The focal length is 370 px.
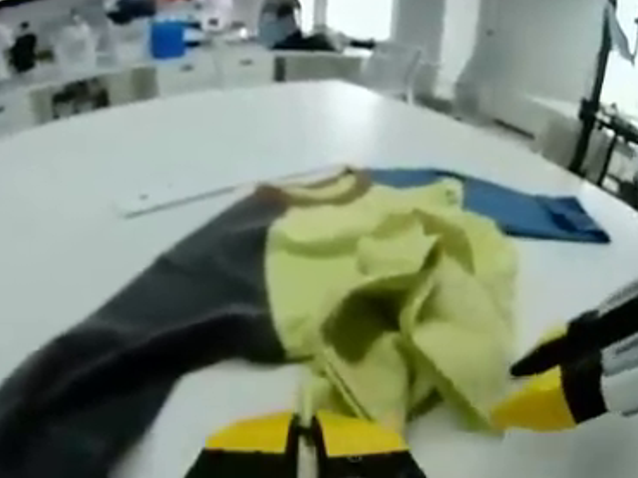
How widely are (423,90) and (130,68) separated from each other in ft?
9.170

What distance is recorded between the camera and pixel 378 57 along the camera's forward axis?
2311 millimetres

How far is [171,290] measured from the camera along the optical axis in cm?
24.1

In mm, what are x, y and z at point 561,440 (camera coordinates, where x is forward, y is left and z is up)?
(159, -148, -117)

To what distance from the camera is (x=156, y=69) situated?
1.799m

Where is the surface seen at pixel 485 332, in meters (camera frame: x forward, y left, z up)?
(0.191, -0.096, -0.052)

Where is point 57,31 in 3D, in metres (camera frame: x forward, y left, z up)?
(4.013, 4.055, 3.382)

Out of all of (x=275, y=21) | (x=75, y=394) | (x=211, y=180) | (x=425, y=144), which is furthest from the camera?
(x=275, y=21)

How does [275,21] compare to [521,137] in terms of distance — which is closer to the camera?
[275,21]

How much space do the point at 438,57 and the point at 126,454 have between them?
173.85 inches

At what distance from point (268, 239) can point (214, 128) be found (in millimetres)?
355

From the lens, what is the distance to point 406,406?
154 millimetres

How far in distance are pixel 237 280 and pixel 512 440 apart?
21.1 centimetres

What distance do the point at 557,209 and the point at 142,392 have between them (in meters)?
0.505

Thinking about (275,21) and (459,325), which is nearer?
(459,325)

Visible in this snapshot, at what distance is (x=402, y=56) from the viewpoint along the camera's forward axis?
230.6cm

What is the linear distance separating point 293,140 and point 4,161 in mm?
529

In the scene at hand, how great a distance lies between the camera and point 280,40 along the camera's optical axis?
8.067ft

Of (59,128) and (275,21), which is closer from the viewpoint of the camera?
(59,128)

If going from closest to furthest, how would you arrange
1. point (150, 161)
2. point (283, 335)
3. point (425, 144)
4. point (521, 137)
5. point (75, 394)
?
point (75, 394)
point (283, 335)
point (150, 161)
point (425, 144)
point (521, 137)

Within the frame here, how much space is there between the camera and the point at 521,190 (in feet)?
1.550

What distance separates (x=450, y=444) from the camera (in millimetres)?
164

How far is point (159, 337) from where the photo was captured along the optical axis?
189 mm
